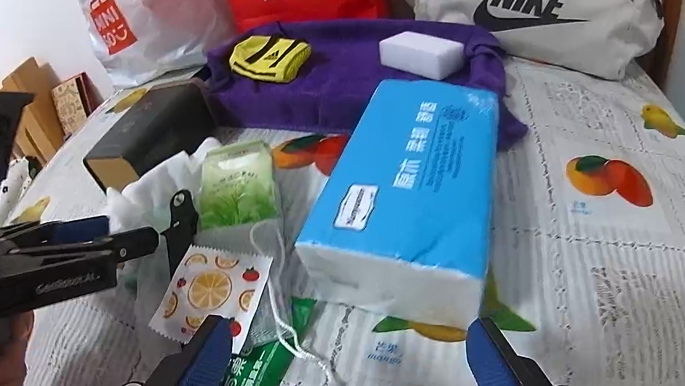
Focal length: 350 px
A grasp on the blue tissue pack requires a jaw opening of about 0.08 meters.
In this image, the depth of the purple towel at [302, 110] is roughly 0.30 meters.
